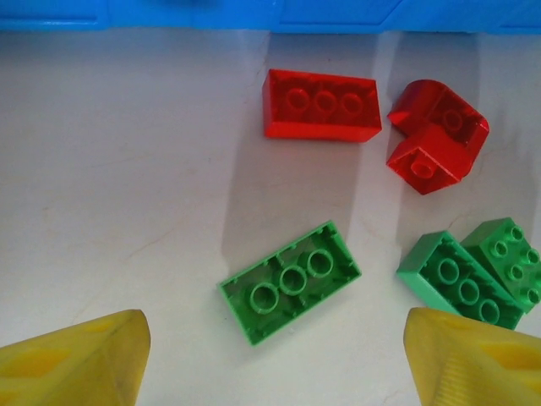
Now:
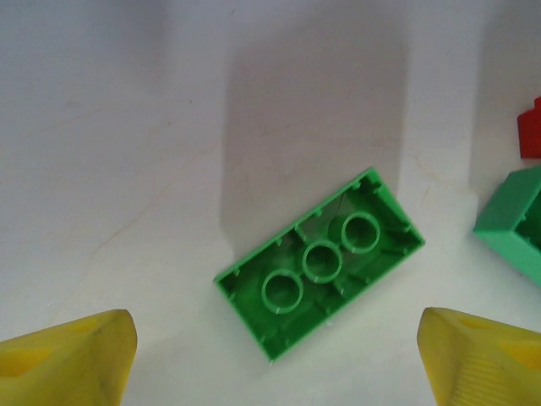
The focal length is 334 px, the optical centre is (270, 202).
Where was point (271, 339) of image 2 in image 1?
[251, 334]
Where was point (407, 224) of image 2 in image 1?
[350, 261]
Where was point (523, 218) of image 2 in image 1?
[425, 265]
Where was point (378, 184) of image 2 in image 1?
[334, 232]
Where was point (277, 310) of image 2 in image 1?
[259, 311]
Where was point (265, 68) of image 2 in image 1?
[265, 142]
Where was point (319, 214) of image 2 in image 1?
[293, 247]
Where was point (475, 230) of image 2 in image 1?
[397, 271]
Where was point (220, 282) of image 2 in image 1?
[223, 286]
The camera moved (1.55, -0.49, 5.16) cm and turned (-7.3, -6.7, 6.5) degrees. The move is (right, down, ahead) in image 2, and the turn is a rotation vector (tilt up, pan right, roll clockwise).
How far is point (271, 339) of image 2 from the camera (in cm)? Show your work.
Same point in image 1: (251, 334)
Lens distortion: small
With the camera's turn undone = (251, 334) rotated by (7.3, 6.7, -6.5) degrees = (302, 286)
Parallax in y = 286 - 339 = -53 px
Pixels from centre = 286 - 202 = 84 px
Depth = (focal length * move down - pixels from centre * move ahead) / parallax = (334 * (-0.49) - 84 * 5.16) / (-53) = (-163.66 - 433.44) / (-53) = -597.1 / (-53) = 11.3 cm
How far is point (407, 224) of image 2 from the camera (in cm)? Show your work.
Same point in image 1: (350, 261)
Lens distortion: small
With the camera's turn undone = (350, 261) rotated by (7.3, 6.7, -6.5) degrees = (395, 207)
Parallax in y = 207 - 224 = -17 px
Pixels from centre = 207 - 202 = 5 px
Depth = (focal length * move down - pixels from centre * move ahead) / parallax = (334 * (-0.49) - 5 * 5.16) / (-17) = (-163.66 - 25.8) / (-17) = -189.46 / (-17) = 11.1 cm
